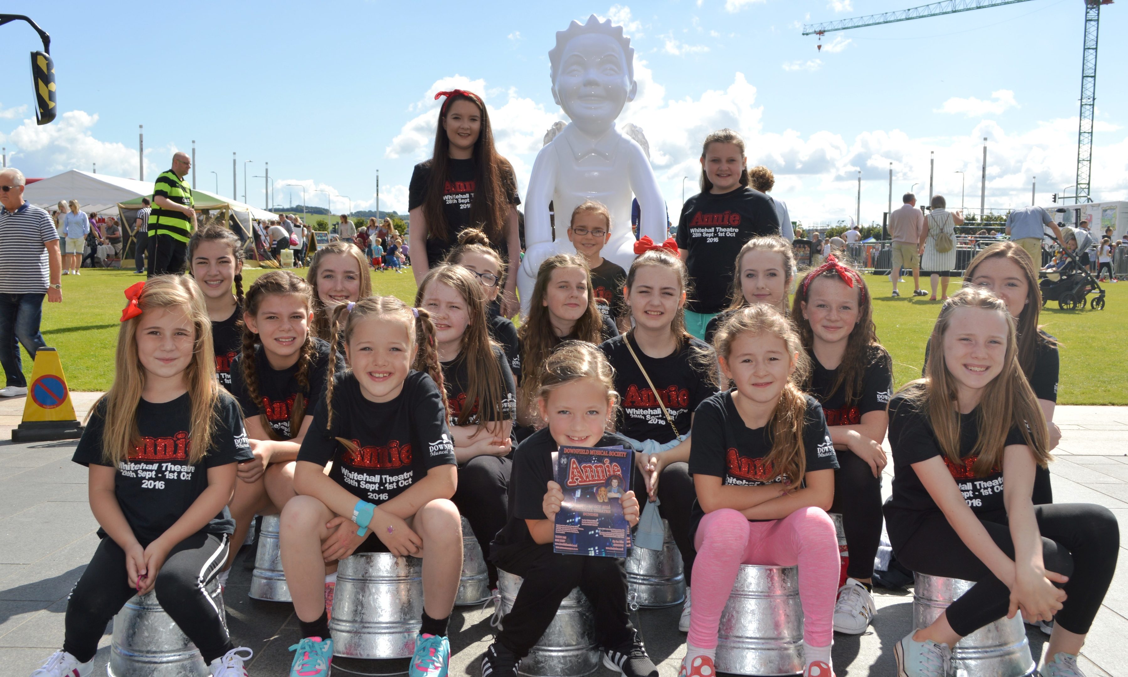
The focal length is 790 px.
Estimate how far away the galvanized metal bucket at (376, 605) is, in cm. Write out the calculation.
Endpoints: (376, 552), (376, 659)
Real size ≈ 32.3 cm
Size in pixels = 659 - 552 = 107 px
Depth = focal length · real size / size in pixels = 790 · 32.3 / 107 = 238.5 cm
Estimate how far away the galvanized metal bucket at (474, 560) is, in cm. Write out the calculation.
Endpoints: (465, 517), (459, 605)
Real size ≈ 31.3 cm
Size in pixels = √((465 - 459)² + (605 - 517)²) = 88 px
Depth = focal length · real size / size in pixels = 790 · 31.3 / 88 = 281.0 cm
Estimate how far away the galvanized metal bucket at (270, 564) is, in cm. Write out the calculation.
Endpoints: (270, 515), (270, 601)
Real size ≈ 30.5 cm
Size in pixels = 601 - 515 = 86 px
Depth = focal length · real size / size in pixels = 790 · 30.5 / 86 = 280.2 cm
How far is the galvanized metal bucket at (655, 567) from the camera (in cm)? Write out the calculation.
Endpoints: (663, 520), (662, 607)
Real size ≈ 30.9 cm
Size in pixels = √((663 - 662)² + (607 - 520)²) = 87 px
Depth = focal length · real size / size in pixels = 790 · 30.9 / 87 = 280.6 cm
